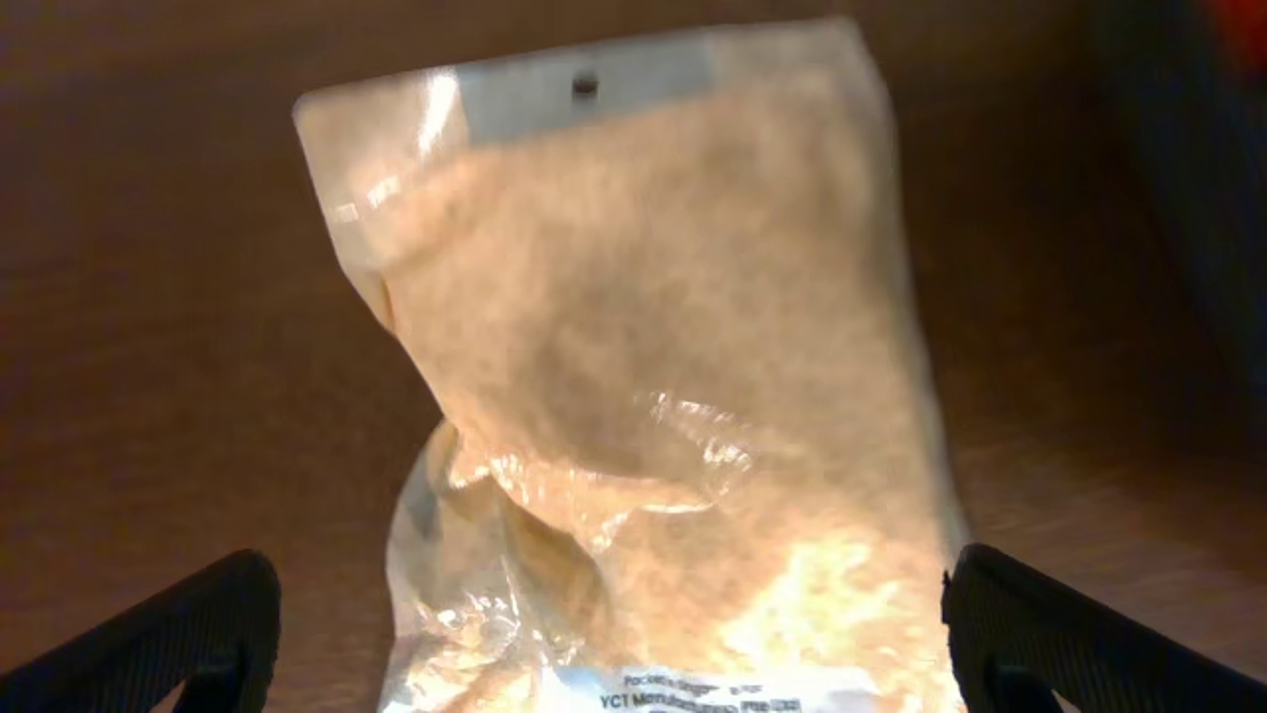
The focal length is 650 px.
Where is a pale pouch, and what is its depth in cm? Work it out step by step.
Position in the image: (608, 204)
Edges: (442, 424), (924, 354)
Size in pixels = sqrt((924 - 442)^2 + (424 - 354)^2) = 487 px
True size: about 11.8 cm
Depth = focal length * true size / size in pixels = 650 * 11.8 / 487 = 15.7 cm
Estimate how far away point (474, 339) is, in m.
0.16
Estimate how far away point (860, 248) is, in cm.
15.6
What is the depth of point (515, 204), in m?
0.17
